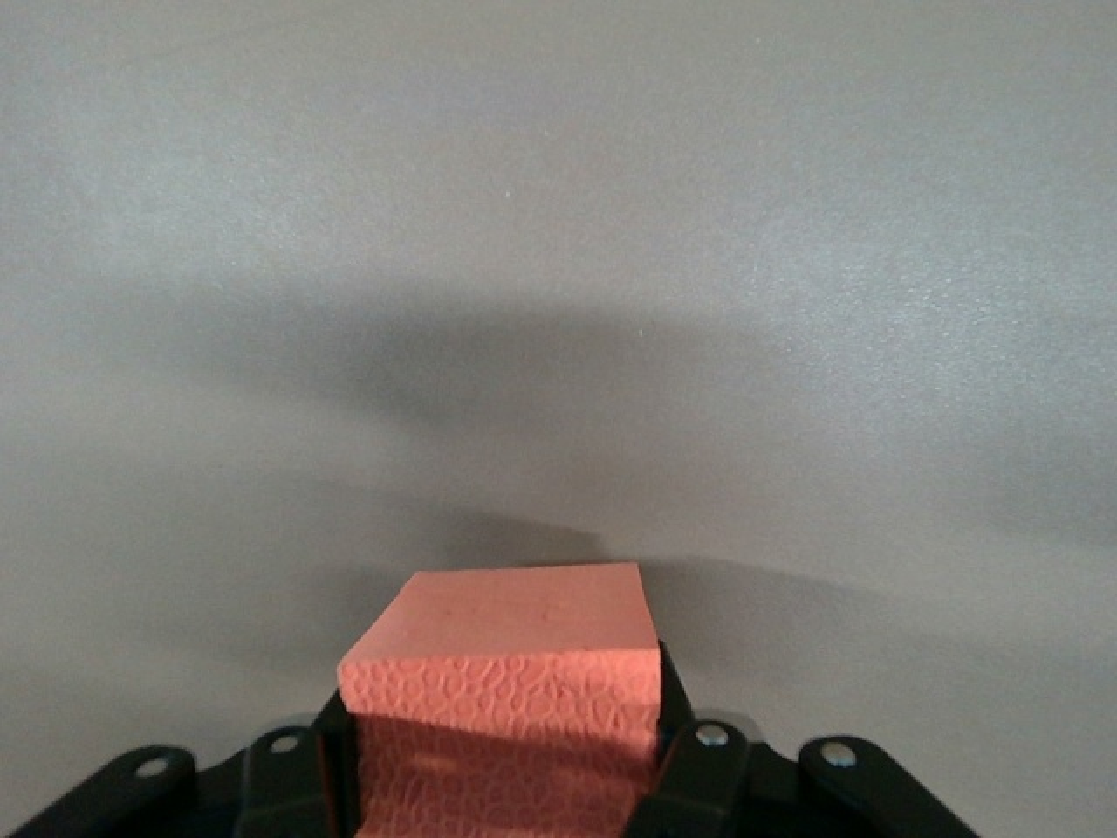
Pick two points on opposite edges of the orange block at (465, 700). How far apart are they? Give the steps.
True size ≈ 5.8 cm
Endpoints: (344, 700), (658, 700)
Size in pixels = 658 - 344 = 314 px
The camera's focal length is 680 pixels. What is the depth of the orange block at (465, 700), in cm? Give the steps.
Depth = focal length * true size / size in pixels = 680 * 5.8 / 314 = 12.6 cm
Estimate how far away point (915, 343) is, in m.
0.183
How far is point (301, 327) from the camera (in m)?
0.213
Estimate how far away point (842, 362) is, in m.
0.187
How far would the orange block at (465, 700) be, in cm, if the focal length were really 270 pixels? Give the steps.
Depth = focal length * true size / size in pixels = 270 * 5.8 / 314 = 5.0 cm
